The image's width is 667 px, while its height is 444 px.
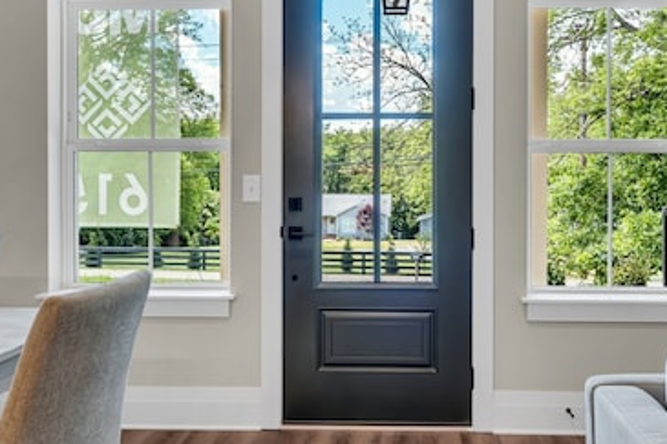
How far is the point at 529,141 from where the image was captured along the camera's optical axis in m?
2.84

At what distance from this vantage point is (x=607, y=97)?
112 inches

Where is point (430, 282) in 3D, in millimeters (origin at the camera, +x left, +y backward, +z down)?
(-460, -2919, 281)

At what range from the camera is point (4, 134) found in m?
3.11

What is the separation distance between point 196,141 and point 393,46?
3.48 feet

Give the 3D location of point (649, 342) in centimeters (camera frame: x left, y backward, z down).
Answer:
(-146, -277, 55)

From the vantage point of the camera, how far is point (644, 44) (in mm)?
2812

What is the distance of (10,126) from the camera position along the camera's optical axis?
3.10 meters

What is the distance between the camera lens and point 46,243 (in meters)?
3.11

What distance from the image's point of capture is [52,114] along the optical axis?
10.2ft

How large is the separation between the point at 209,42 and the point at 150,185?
0.75m

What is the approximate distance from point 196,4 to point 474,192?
63.9 inches

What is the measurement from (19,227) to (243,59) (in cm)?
133

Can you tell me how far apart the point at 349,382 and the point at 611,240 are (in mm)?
1418

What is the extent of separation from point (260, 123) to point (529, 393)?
5.79ft

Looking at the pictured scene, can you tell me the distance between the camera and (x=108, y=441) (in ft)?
5.45

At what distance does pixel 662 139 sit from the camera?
2.82m

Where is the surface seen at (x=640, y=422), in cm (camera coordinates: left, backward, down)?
(-65, -129, 43)
